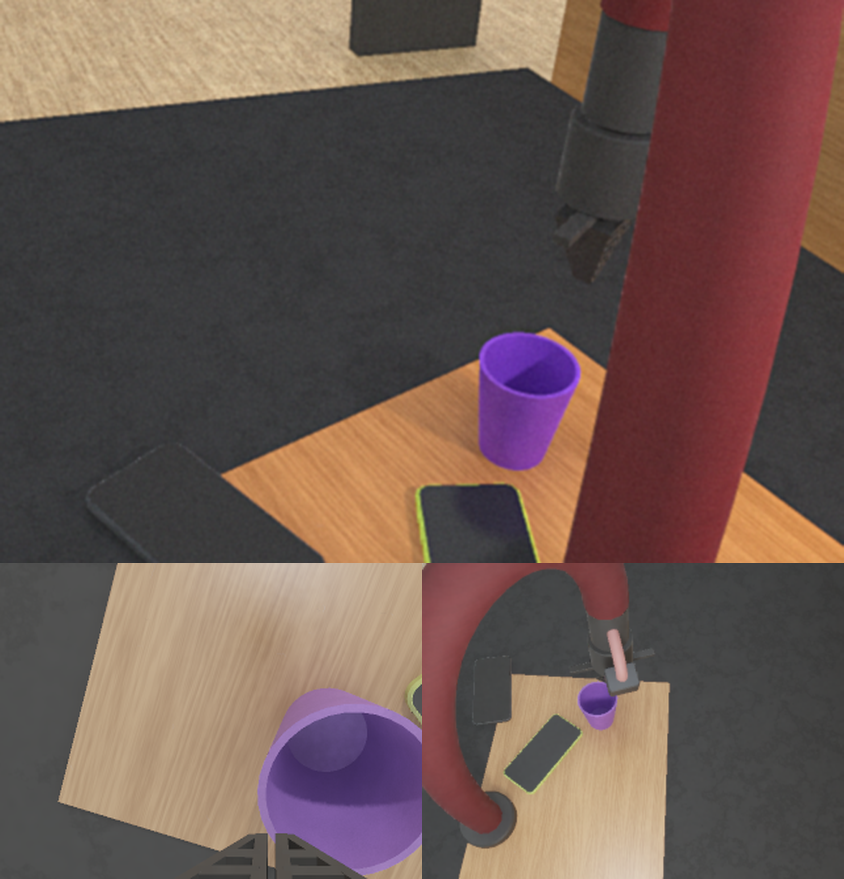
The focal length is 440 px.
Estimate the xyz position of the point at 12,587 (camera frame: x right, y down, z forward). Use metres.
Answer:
(-0.097, -0.066, 0.232)

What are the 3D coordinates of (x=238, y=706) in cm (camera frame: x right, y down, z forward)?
(1.5, -0.8, 23.1)

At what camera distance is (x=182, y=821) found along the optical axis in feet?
0.831

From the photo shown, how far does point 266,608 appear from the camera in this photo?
21.5 centimetres

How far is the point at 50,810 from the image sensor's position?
26.4 centimetres

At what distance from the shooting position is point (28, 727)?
0.827 feet

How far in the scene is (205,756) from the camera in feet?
0.790

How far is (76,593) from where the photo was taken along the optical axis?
0.750 feet

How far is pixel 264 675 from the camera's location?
0.737 feet

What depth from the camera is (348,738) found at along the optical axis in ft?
0.734

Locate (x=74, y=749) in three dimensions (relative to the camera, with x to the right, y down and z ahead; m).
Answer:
(-0.071, 0.015, 0.249)

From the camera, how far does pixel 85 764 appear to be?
251 mm
